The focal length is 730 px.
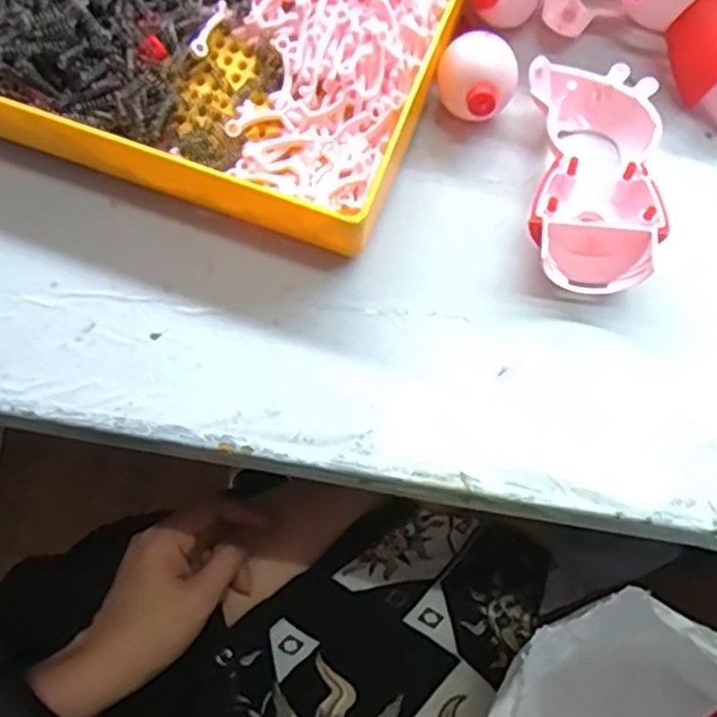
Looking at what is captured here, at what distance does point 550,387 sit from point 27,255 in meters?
0.229

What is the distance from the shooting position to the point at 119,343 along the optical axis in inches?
12.12

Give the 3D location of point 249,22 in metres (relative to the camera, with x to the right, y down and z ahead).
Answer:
(-0.047, -0.147, 0.333)

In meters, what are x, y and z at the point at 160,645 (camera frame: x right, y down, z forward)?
(-0.113, 0.165, 0.415)

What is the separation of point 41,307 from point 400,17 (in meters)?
0.195

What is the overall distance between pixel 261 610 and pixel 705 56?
38.8 centimetres

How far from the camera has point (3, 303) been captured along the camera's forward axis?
1.031 ft

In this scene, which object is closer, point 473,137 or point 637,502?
point 637,502

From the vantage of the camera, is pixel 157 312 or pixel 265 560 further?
pixel 265 560

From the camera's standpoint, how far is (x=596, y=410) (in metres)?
0.299

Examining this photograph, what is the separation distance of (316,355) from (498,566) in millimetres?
258

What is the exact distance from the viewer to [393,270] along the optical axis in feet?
1.038

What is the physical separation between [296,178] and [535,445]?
0.146m

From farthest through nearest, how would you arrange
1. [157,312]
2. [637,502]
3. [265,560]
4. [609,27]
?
[265,560] > [609,27] > [157,312] > [637,502]

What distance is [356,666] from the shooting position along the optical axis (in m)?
0.447

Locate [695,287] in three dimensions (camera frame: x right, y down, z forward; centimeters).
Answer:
(14.4, -3.0, 31.1)

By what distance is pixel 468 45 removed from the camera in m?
0.313

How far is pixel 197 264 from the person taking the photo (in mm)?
318

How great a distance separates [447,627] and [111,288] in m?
0.292

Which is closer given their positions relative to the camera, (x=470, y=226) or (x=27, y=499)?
(x=470, y=226)

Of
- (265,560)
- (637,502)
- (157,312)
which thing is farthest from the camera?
(265,560)

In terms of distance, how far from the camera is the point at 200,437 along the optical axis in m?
0.293

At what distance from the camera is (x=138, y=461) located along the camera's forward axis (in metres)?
1.115
